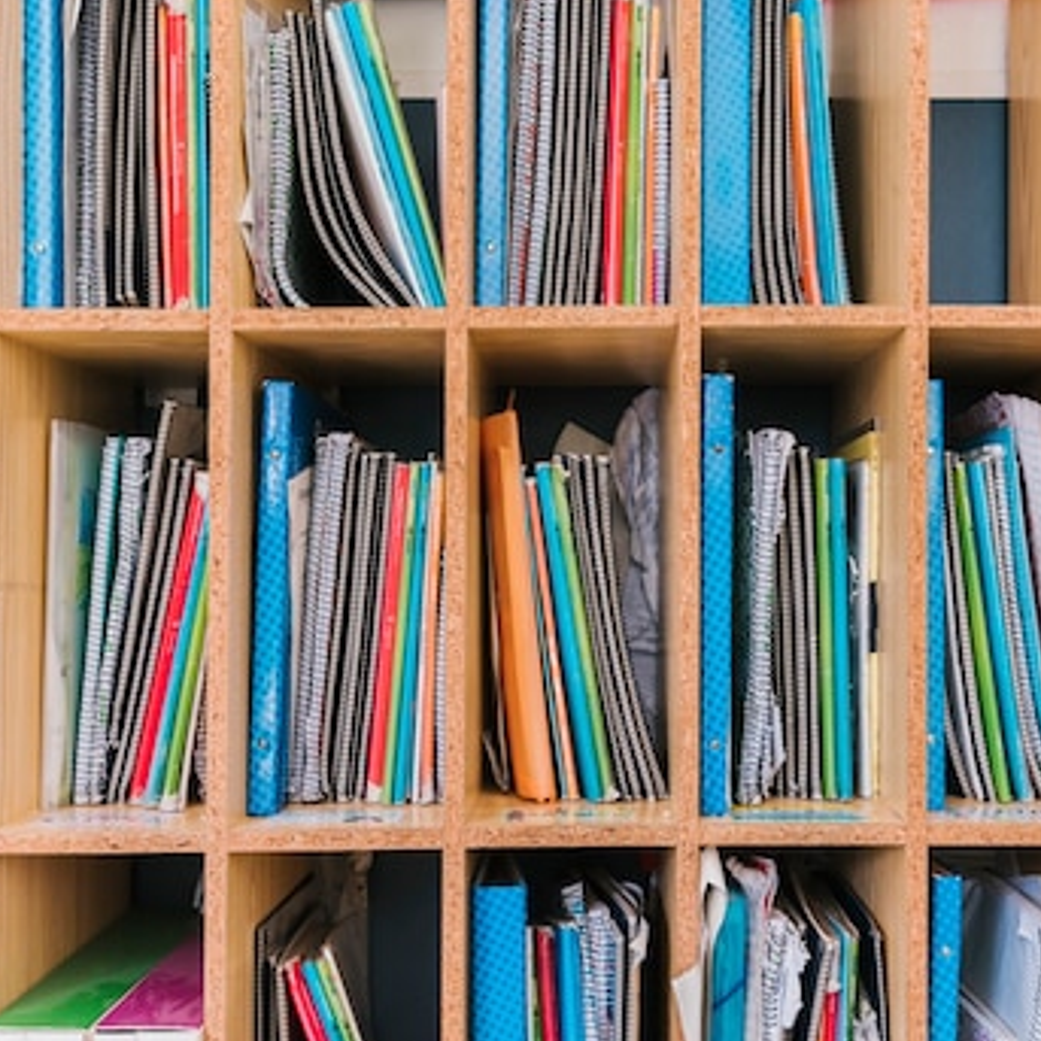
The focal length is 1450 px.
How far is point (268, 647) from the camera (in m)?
1.063
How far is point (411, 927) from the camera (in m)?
1.290
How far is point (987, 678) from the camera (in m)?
1.081
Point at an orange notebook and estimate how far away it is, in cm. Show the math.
Location: (514, 608)
Edge pixels: (499, 414), (535, 799)
Size in pixels = sqrt((535 - 499)^2 + (799 - 414)^2) = 387 px
Real size ≈ 29.1 cm
Depth = focal length * real size / size in pixels = 1450 * 29.1 / 387 = 109.0 cm
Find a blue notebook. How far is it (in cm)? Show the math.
Location: (714, 593)
Edge pixels: (714, 814), (717, 374)
Size in pixels = sqrt((717 - 714)^2 + (814 - 374)^2) = 440 px
Real size ≈ 31.6 cm
Depth = focal length * real size / size in pixels = 1450 * 31.6 / 440 = 104.1 cm
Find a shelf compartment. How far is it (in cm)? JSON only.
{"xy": [22, 532], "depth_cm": 105.1}
